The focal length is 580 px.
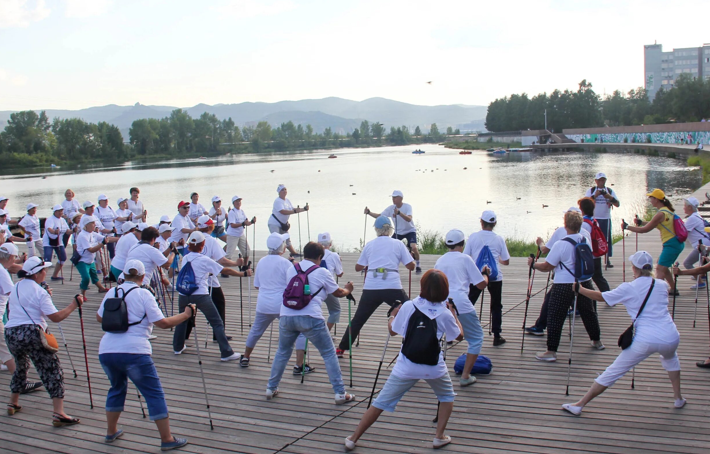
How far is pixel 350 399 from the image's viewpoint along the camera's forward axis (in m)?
6.38

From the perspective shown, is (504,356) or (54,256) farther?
(54,256)

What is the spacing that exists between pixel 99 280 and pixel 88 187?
4836 centimetres

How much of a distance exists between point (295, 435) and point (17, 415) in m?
3.28

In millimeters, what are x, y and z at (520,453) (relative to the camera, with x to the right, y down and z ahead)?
(1450, 1985, 5085)

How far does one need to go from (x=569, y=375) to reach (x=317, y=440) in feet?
9.80

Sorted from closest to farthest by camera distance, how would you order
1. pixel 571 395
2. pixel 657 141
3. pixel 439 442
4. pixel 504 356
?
pixel 439 442 < pixel 571 395 < pixel 504 356 < pixel 657 141

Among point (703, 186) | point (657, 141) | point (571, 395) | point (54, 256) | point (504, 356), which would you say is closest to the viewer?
point (571, 395)

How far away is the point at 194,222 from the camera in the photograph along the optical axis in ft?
47.5

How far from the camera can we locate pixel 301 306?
609 cm

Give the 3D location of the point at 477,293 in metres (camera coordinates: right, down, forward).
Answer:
(1.63, 0.88, 7.75)

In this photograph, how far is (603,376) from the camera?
5488 millimetres

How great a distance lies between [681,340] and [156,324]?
6.71 metres

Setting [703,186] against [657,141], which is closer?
[703,186]

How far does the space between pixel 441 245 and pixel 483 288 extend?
1222cm

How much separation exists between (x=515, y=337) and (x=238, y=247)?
8516 millimetres

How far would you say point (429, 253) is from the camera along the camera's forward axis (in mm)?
17132

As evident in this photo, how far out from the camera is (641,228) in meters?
8.99

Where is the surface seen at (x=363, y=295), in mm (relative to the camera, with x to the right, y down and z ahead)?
(106, 869, 7412)

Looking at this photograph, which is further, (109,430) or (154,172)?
(154,172)

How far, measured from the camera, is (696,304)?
8234mm

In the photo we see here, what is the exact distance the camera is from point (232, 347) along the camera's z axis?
867 centimetres

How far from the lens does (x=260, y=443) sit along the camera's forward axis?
18.3 ft
